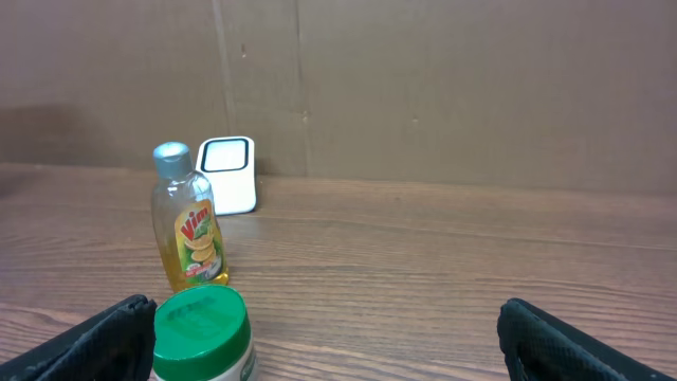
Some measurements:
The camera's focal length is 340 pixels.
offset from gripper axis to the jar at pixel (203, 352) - 8cm left, 11cm down
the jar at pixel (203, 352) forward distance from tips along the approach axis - 7cm
